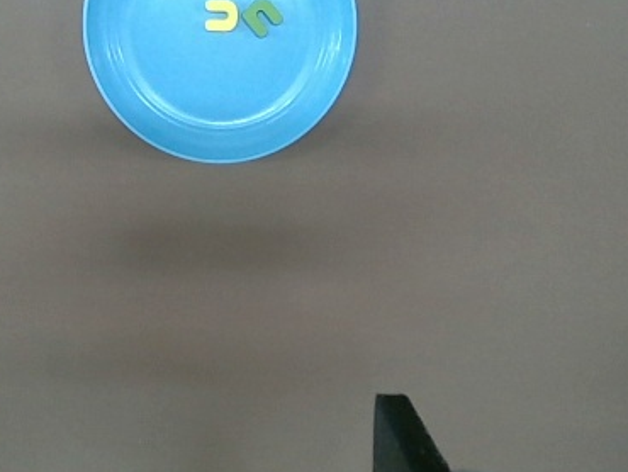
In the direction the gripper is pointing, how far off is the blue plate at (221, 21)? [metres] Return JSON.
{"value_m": 0.34}
